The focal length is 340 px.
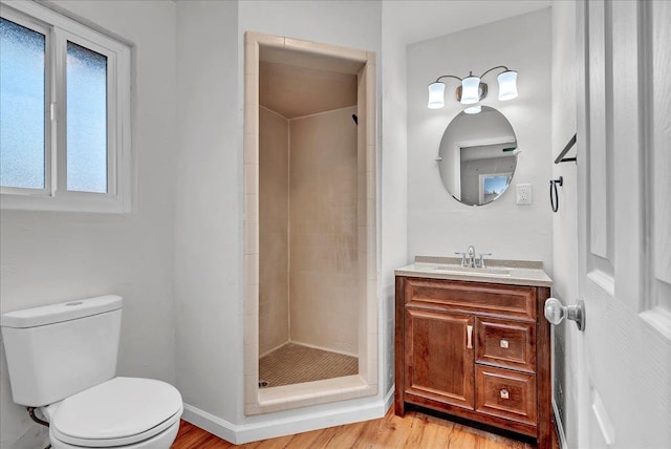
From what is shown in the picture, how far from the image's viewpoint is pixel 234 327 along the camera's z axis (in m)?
1.85

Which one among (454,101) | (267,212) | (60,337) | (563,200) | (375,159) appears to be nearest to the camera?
(60,337)

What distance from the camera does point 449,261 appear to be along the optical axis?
95.6 inches

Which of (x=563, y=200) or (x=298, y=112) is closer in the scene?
(x=563, y=200)

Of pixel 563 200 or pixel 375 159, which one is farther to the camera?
pixel 375 159

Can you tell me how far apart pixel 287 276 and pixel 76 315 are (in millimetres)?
1831

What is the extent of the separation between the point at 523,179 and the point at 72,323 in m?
2.59

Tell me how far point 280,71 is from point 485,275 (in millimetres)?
1736

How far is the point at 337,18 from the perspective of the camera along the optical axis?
198 centimetres

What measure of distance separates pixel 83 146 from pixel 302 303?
2056 millimetres

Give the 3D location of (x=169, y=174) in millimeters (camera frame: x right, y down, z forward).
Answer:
(-1005, -301, 2076)

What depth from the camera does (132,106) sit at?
6.33ft

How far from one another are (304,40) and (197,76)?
25.7 inches

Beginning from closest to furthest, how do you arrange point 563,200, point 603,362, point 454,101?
point 603,362 → point 563,200 → point 454,101

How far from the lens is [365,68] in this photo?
205 centimetres

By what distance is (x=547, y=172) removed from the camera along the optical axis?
217 centimetres

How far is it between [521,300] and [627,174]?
1.53 m

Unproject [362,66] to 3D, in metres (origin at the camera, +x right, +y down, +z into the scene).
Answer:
(0.16, -0.96, 2.08)

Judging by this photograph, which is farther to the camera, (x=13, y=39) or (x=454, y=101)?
(x=454, y=101)

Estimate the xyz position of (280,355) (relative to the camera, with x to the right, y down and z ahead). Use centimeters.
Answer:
(-47, 110, 290)

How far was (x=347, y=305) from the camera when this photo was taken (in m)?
2.96

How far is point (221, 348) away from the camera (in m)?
1.89

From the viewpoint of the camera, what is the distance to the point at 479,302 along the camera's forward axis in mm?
1872
